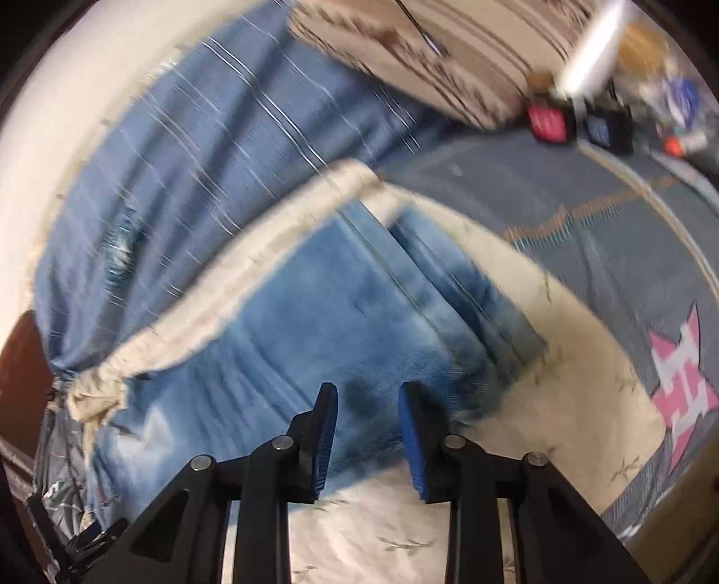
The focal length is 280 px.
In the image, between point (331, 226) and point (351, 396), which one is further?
point (331, 226)

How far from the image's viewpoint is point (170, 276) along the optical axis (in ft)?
1.233

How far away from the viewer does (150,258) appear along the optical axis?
15.16 inches

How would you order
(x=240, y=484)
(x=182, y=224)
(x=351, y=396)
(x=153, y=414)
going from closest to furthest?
(x=240, y=484) < (x=351, y=396) < (x=153, y=414) < (x=182, y=224)

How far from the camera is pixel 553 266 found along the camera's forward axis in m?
0.139

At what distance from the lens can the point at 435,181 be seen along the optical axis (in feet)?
0.790

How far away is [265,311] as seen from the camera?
17.8cm

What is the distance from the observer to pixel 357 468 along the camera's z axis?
5.06 inches

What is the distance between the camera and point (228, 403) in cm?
17.3

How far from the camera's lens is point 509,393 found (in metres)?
0.120

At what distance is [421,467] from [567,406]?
9.1cm

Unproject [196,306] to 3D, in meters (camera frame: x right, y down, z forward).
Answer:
(-0.241, -0.015, 0.344)

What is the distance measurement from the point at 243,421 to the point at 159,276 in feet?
1.287

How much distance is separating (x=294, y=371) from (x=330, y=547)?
0.350 feet

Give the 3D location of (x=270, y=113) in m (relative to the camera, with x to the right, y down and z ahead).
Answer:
(-0.146, -0.316, 0.326)

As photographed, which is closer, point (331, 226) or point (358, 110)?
point (331, 226)

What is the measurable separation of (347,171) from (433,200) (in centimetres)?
12.4
